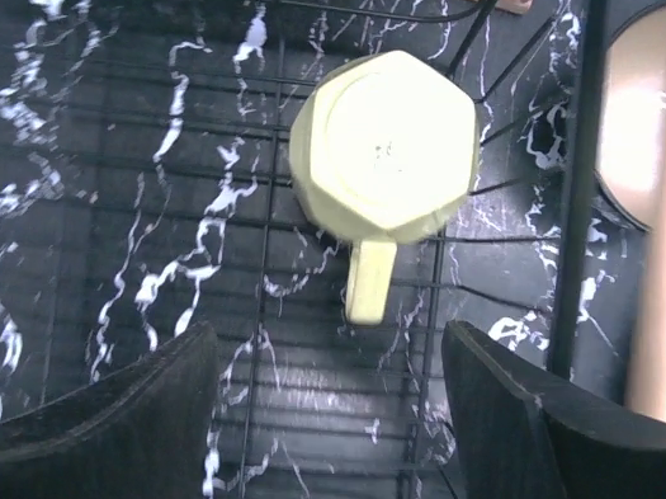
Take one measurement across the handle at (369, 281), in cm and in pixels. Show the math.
Actual size ≈ 1.8 cm
Edge pixels: (347, 278), (389, 284)
Apparent size = √((389 - 347)² + (284 - 278)²) = 42 px
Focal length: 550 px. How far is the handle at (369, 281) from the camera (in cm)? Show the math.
Depth = focal length × actual size / apparent size = 550 × 1.8 / 42 = 23.6 cm
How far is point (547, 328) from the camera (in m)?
0.334
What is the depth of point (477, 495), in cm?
11.5
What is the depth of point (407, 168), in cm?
19.7
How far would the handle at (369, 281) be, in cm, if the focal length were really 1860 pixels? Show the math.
Depth = focal length × actual size / apparent size = 1860 × 1.8 / 42 = 79.7 cm
